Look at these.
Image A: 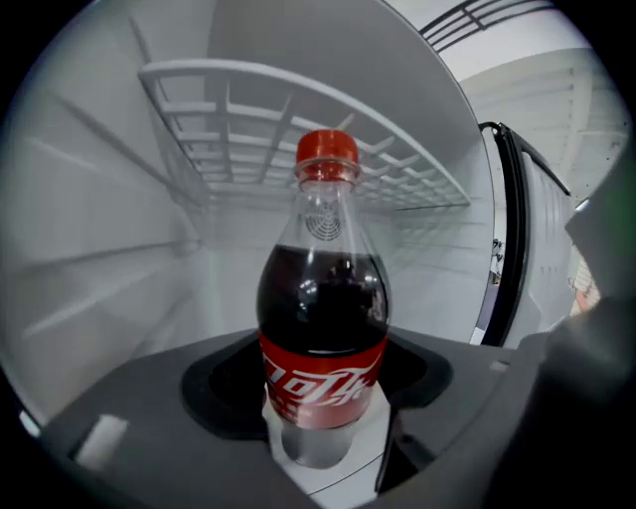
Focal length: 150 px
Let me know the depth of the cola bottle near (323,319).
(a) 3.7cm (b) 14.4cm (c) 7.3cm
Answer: (c) 7.3cm
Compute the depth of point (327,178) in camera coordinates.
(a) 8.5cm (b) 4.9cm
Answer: (a) 8.5cm
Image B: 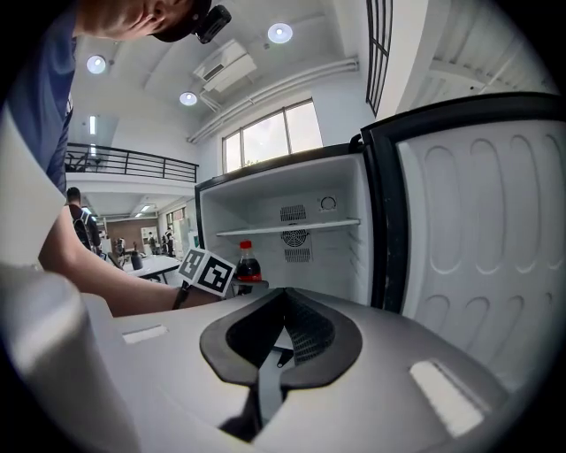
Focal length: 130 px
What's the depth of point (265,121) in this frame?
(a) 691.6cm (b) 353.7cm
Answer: (b) 353.7cm
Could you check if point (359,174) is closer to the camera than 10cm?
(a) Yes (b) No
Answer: (b) No
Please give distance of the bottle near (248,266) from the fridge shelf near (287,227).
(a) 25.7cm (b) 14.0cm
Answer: (b) 14.0cm
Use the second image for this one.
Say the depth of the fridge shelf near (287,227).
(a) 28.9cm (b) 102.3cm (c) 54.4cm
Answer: (a) 28.9cm
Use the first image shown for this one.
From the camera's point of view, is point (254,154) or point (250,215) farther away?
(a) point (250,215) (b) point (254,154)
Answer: (a) point (250,215)
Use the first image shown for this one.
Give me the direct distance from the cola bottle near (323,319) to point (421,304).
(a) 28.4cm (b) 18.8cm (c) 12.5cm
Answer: (a) 28.4cm
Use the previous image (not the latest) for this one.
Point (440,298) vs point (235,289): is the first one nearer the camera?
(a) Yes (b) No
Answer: (b) No
